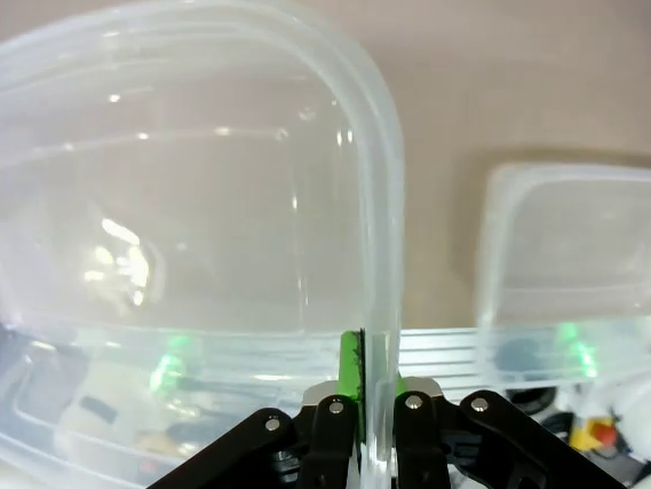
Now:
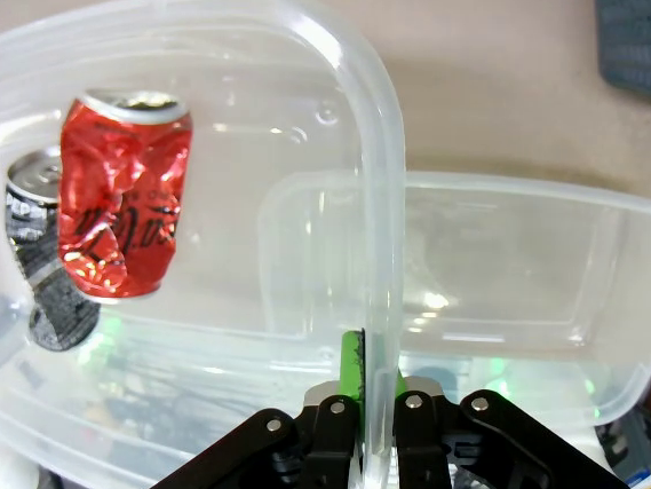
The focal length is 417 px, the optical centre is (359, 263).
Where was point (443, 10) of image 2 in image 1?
[588, 29]
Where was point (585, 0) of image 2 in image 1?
out of view
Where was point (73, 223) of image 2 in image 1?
moved
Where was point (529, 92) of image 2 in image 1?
[643, 99]
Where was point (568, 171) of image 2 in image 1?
out of view
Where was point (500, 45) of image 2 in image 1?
[625, 60]
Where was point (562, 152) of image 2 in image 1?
out of view
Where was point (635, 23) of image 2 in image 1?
out of view
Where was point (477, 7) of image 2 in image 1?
[611, 28]
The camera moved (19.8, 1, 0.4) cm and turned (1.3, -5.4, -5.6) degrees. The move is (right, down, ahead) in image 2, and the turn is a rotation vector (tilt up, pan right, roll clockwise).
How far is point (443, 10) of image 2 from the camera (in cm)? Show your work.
In image 1: (588, 29)
Lens distortion: too large to triangulate
Estimated depth ~ 28.4 cm
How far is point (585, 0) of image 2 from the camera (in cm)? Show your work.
In image 1: out of view, so can't triangulate
Estimated depth ~ 26.0 cm
